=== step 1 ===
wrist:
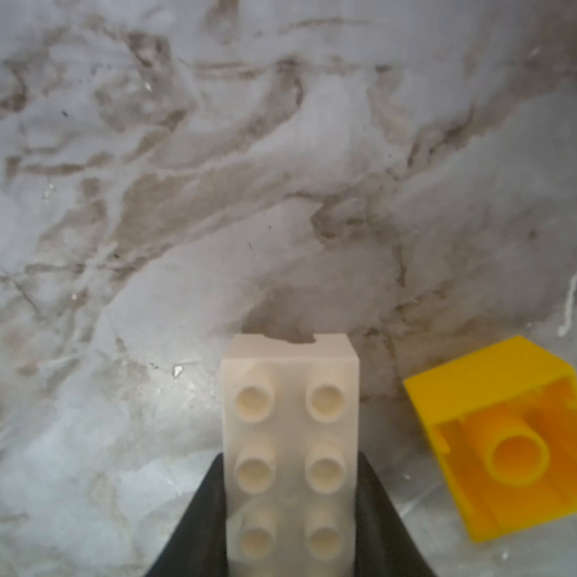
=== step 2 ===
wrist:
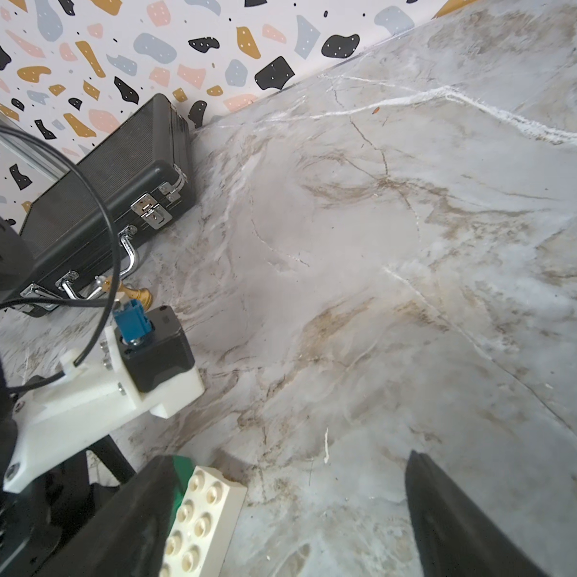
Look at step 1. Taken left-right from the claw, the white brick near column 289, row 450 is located 1 millimeter to the left.
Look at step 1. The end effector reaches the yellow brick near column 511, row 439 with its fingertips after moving 50 millimeters to the right, 26 millimeters up and 11 millimeters back.
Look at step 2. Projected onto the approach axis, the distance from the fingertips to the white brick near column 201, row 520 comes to 50 millimeters.
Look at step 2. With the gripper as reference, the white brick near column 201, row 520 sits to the left.
